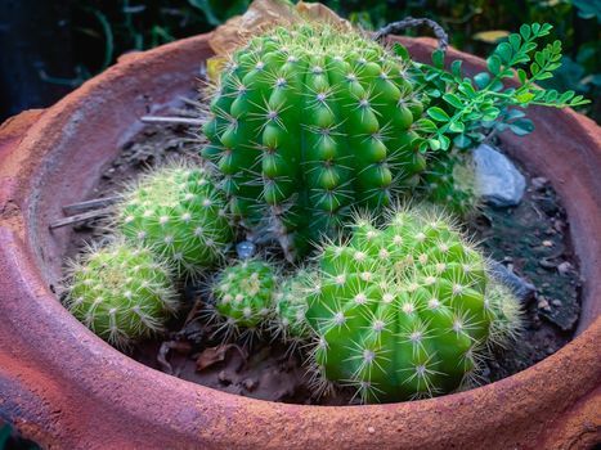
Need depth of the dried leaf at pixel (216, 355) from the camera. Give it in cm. 56.4
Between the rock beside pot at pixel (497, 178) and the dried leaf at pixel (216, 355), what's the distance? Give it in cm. 20.1
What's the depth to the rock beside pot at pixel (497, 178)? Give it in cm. 64.6
